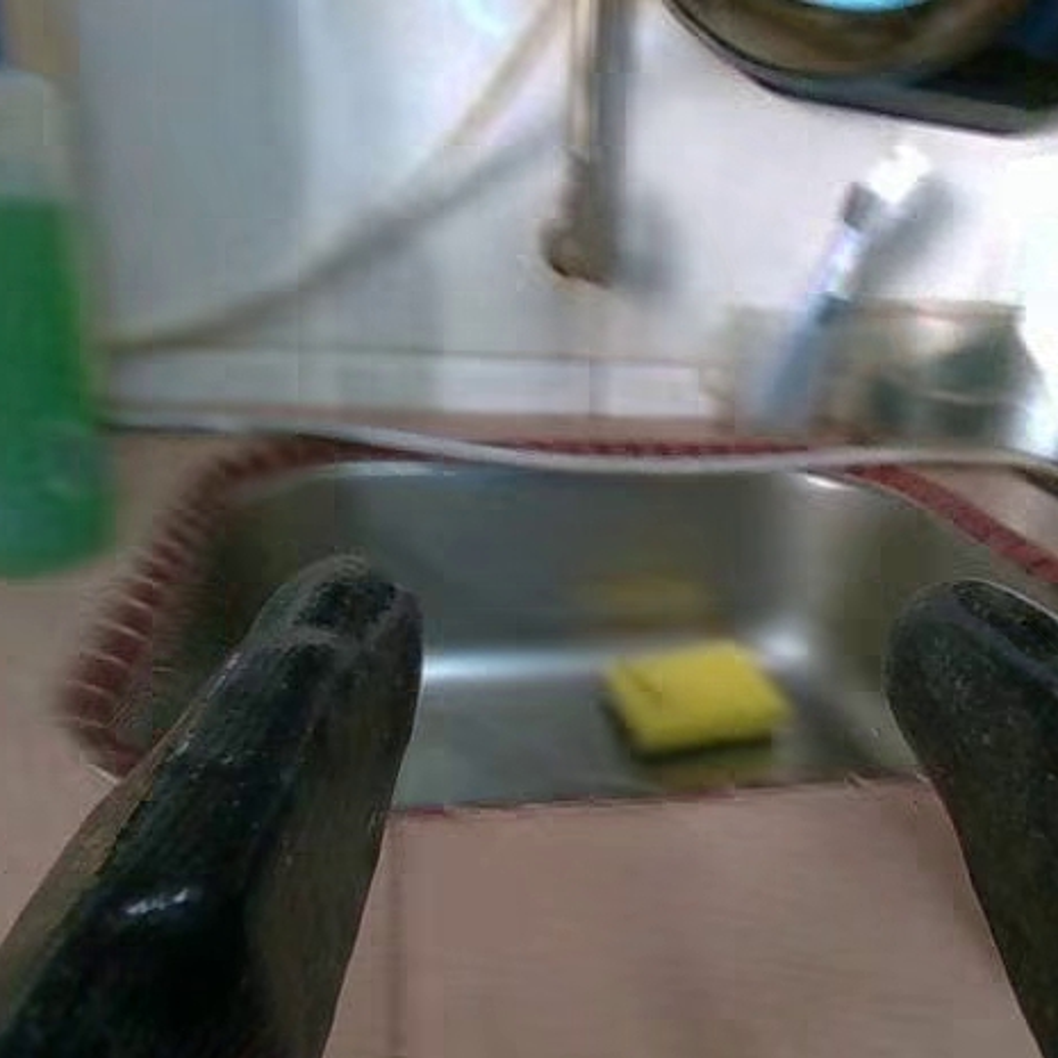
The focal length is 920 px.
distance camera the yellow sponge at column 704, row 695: The camera's distance to the yellow sponge at column 704, row 695 comes out to 55.5cm.
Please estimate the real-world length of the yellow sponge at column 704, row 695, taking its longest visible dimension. Taking its longest dimension, the yellow sponge at column 704, row 695 measures about 10.1cm.
